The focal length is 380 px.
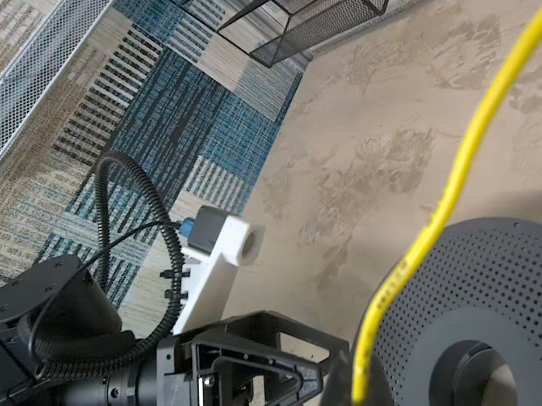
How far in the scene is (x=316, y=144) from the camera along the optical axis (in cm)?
62.8

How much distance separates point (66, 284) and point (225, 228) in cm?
10.1

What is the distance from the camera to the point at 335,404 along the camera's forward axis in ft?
0.26

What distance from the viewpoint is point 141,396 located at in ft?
0.92

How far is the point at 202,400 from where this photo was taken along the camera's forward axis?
24.2cm

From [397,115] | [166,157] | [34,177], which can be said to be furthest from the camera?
[166,157]

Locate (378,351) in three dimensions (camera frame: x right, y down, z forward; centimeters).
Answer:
(7.6, 9.7, 26.8)

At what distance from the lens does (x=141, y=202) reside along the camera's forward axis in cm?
76.0

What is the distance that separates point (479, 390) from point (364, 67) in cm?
48.5

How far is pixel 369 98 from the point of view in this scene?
54.9 cm

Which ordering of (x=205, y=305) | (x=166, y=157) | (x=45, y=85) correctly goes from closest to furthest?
1. (x=205, y=305)
2. (x=45, y=85)
3. (x=166, y=157)

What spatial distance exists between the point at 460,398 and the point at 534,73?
27.6 centimetres

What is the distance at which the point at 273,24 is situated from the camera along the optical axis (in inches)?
31.40

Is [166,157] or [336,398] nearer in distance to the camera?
[336,398]

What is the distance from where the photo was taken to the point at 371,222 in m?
0.43

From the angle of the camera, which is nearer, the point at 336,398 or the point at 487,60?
the point at 336,398

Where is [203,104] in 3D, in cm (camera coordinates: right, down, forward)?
(-12.7, -18.8, 80.2)

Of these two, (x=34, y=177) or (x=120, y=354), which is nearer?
(x=120, y=354)

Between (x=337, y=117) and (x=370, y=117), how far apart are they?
0.09m

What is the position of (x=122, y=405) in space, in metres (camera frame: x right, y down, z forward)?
(-0.090, 0.120, 0.287)

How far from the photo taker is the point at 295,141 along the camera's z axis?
2.295 ft

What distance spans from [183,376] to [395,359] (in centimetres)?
13.1

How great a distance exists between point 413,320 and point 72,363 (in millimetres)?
219
